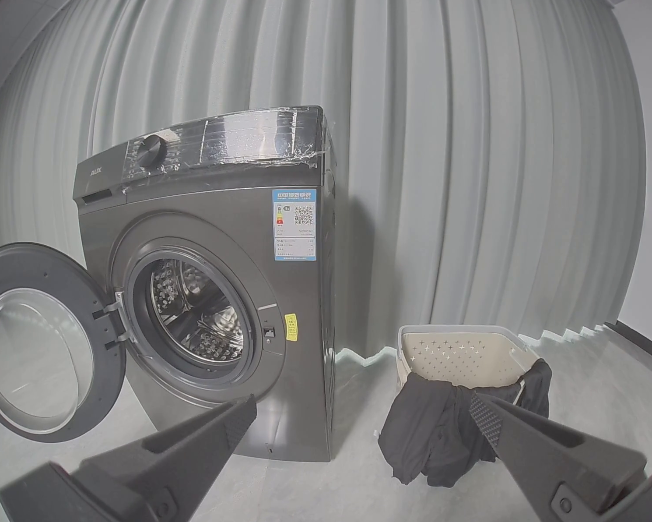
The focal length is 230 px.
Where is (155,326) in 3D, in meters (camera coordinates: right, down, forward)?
(-0.447, 0.155, 0.507)

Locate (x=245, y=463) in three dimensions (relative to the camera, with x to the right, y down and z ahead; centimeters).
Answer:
(-26.7, 59.6, 51.7)

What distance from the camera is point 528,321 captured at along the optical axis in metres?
0.97

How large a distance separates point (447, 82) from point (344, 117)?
0.44 meters

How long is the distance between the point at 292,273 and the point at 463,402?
1.422 ft

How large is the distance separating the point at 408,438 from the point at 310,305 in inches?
15.80

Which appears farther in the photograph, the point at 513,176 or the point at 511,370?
the point at 513,176

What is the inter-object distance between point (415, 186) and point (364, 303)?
0.54m

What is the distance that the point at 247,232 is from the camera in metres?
0.37

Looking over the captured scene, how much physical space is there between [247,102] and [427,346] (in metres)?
1.15

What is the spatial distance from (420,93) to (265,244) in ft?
2.97

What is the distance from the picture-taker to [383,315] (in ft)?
3.26

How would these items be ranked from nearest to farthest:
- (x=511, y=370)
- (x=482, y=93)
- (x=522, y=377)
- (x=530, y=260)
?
(x=522, y=377), (x=511, y=370), (x=482, y=93), (x=530, y=260)

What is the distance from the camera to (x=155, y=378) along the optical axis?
19.08 inches

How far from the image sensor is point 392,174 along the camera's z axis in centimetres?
84.7

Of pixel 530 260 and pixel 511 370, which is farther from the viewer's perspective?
pixel 530 260

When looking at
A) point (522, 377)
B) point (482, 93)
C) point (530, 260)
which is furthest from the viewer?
point (530, 260)

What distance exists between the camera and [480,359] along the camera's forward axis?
2.019ft

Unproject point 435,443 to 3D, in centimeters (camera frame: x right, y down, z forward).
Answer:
(24.1, 41.9, 38.2)

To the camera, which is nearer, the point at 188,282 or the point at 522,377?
the point at 522,377

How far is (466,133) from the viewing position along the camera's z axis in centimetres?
77.7

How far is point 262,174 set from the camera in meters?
0.34

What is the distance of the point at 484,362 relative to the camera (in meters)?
0.61
